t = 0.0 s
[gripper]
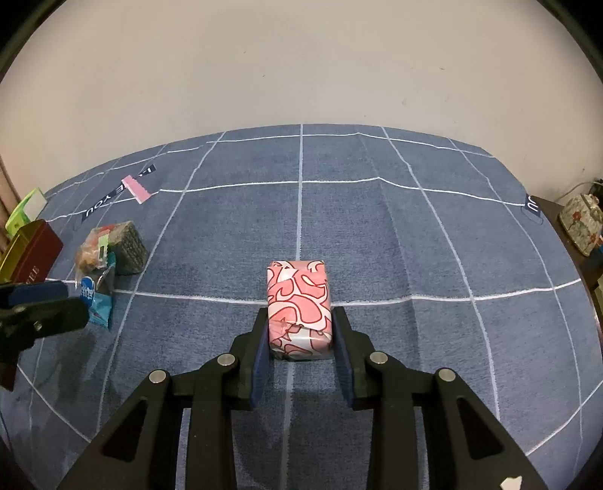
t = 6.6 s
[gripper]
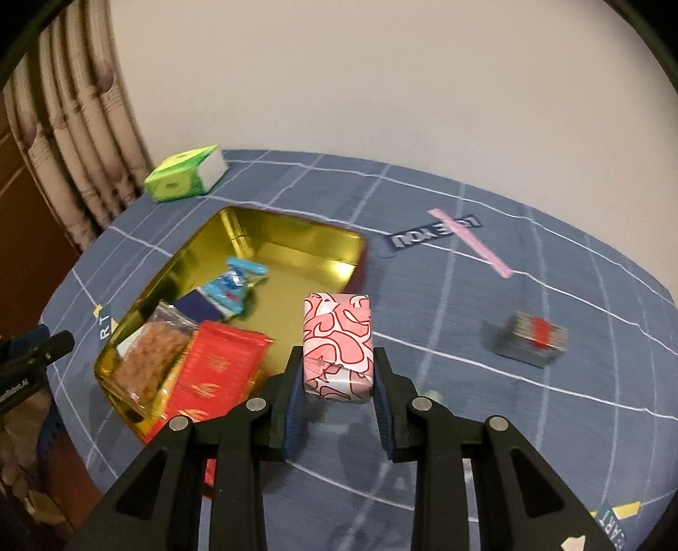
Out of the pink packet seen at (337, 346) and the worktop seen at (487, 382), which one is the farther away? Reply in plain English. Probably the worktop.
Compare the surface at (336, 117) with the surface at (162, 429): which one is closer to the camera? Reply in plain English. It's the surface at (162, 429).
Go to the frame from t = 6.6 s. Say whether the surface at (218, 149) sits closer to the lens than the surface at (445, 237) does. No.
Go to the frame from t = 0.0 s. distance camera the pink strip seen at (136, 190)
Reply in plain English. Depth: 24 cm.
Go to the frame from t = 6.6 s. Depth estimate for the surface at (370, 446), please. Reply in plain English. The depth is 16 cm.
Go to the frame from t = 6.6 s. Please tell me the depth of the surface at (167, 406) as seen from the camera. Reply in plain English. The surface at (167, 406) sits about 13 cm away.
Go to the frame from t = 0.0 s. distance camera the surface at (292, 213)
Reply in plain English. 19 cm from the camera.
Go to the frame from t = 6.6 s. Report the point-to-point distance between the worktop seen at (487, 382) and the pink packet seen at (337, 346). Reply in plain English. It's about 15 cm.
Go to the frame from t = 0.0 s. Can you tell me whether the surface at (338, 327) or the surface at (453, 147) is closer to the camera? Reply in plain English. The nearer one is the surface at (338, 327).
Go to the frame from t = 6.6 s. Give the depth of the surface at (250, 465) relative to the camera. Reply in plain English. That's 5 cm.
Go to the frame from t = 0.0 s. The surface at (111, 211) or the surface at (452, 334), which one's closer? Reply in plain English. The surface at (452, 334) is closer to the camera.
